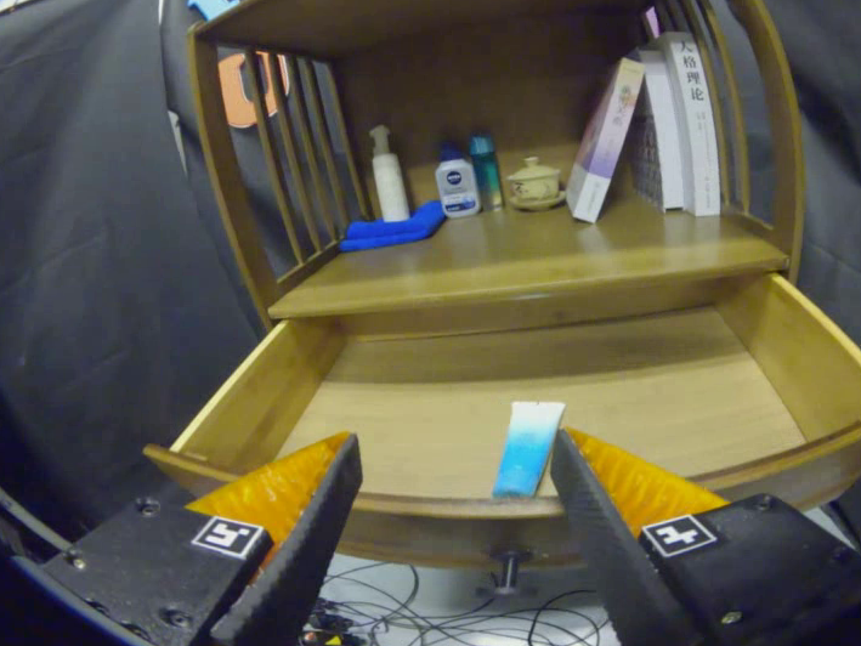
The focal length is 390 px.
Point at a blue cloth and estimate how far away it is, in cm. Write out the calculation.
Position in the image: (373, 233)
Edge pixels: (341, 243), (443, 215)
Size in pixels = √((443 - 341)² + (243 - 215)²) = 106 px
Real size ≈ 15.9 cm
Distance from the camera = focal length · real size / size in pixels = 390 · 15.9 / 106 = 58.5 cm
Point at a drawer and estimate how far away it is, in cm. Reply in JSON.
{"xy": [724, 385], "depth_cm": 29.7}
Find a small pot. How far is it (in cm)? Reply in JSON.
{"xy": [534, 182], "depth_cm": 54.4}
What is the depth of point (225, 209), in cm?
32.7
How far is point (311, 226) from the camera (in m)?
0.499
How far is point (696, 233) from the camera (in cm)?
36.4
